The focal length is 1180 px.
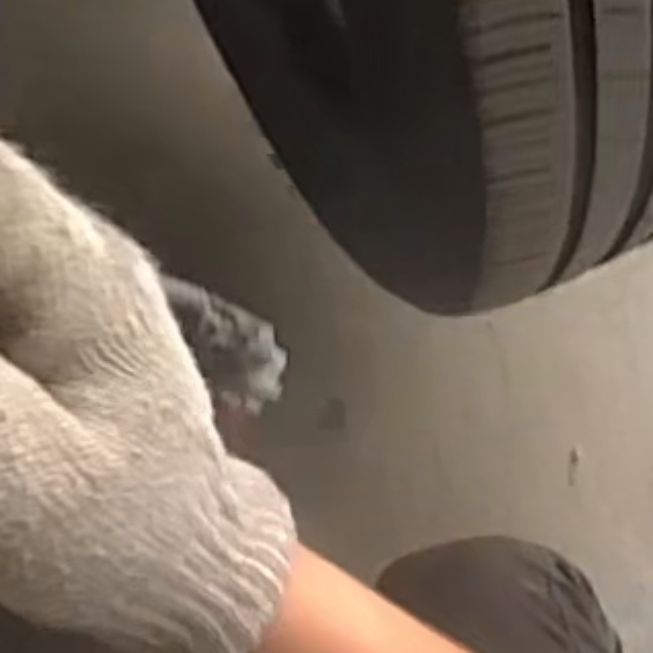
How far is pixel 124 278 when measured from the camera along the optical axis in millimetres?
243

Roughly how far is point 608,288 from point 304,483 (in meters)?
0.296

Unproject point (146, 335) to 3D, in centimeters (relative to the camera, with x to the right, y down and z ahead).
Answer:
(-3.5, 0.2, 24.4)

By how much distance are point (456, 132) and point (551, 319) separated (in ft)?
1.599

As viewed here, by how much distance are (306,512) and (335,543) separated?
0.036 m

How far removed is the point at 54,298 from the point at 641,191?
35.5 cm

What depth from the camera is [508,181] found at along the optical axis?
480 millimetres

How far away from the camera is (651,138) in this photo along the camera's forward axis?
49.3 centimetres

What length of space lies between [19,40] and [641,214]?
0.634 metres

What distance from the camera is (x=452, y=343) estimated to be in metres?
0.927

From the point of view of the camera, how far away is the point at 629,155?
1.624 ft

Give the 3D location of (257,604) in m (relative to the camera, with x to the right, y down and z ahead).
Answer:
(-0.016, 0.065, 0.271)

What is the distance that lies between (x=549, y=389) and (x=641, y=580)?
0.167m

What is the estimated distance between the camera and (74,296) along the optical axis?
0.236 meters

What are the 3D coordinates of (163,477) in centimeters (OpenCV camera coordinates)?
(-3.3, 3.1, 24.5)

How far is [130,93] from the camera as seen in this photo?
100.7 centimetres

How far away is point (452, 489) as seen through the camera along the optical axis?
35.70 inches

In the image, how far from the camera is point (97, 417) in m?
0.239
